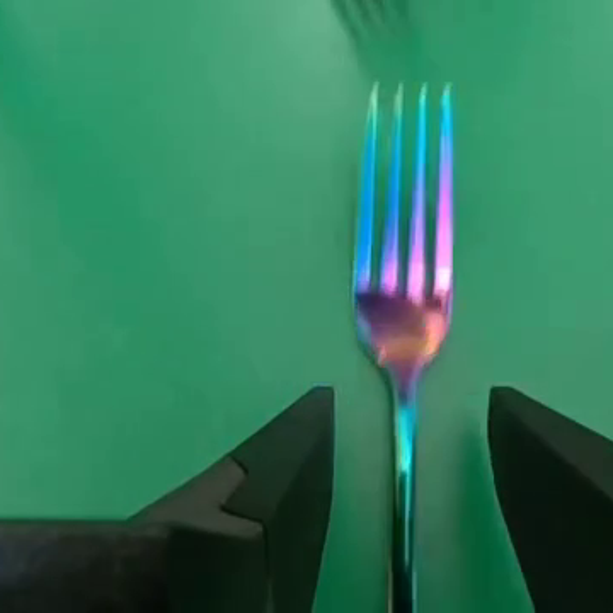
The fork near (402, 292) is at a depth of 0.124 m.
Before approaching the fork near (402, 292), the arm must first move 0.002 m to the left and 0.016 m up.
